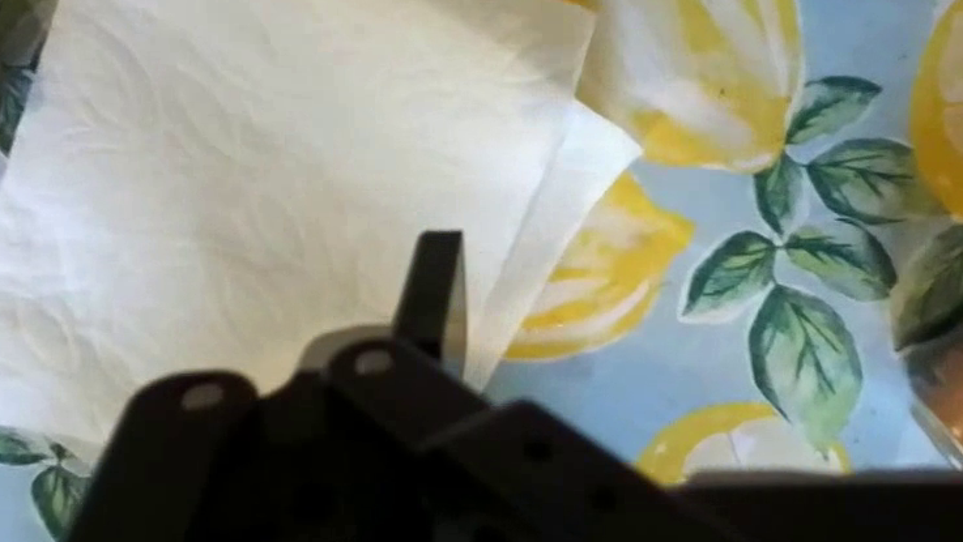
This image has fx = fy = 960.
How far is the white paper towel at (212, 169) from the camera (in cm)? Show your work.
Actual span ≈ 14.8 cm
Endpoints: (28, 110), (545, 277)
Span in pixels = √((545 − 28)² + (277 − 110)²) = 543 px
Distance = focal length × actual span ÷ span in pixels = 960 × 14.8 ÷ 543 = 26.2 cm
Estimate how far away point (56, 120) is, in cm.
25.9
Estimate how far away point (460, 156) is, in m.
0.27
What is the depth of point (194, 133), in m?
0.26
